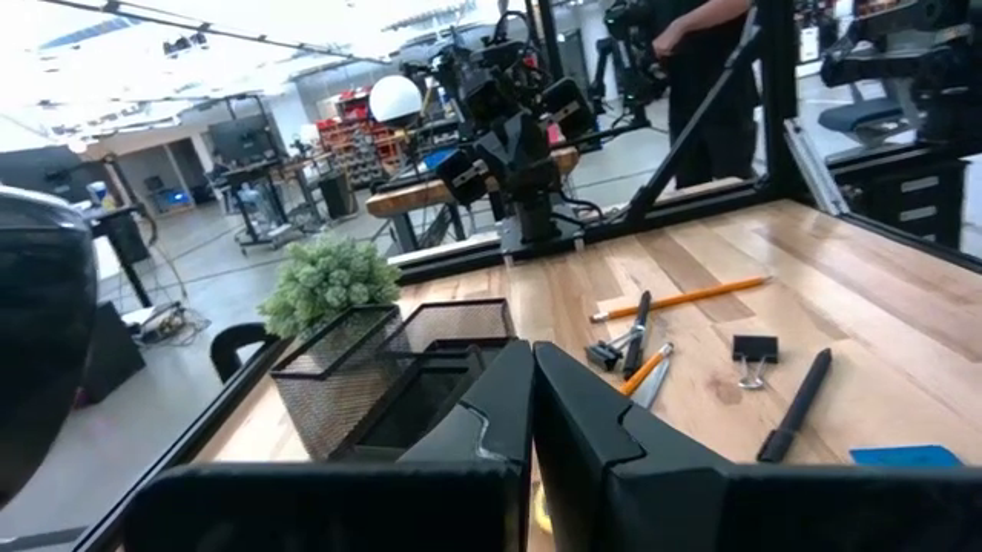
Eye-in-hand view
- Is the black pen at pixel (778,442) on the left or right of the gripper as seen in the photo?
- Right
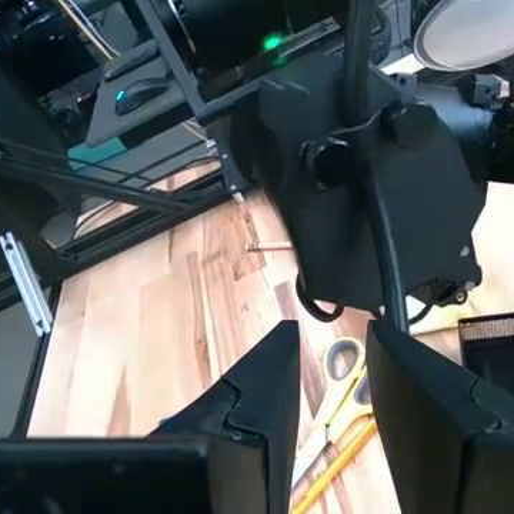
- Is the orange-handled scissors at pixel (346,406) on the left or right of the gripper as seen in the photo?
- Right
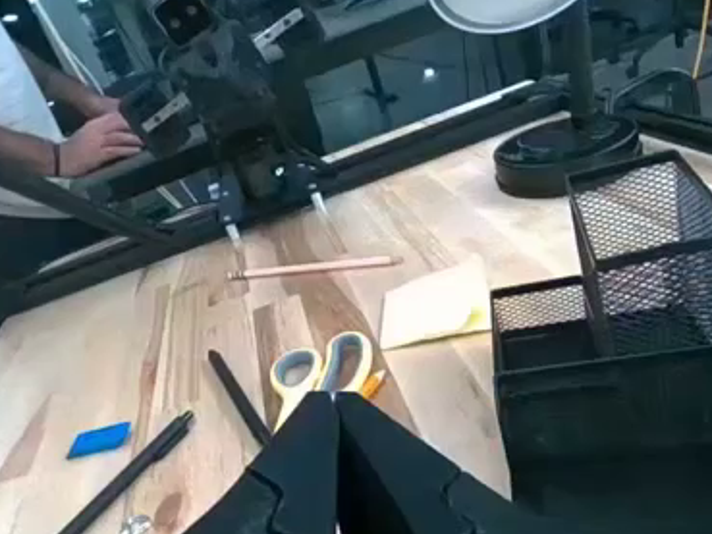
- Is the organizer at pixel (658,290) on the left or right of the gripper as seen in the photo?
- Right
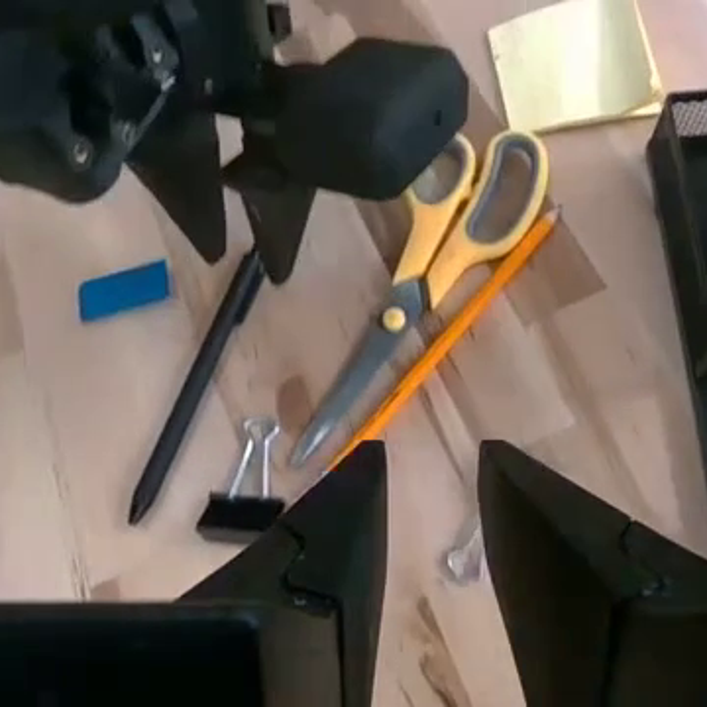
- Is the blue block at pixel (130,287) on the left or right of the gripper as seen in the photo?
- Left
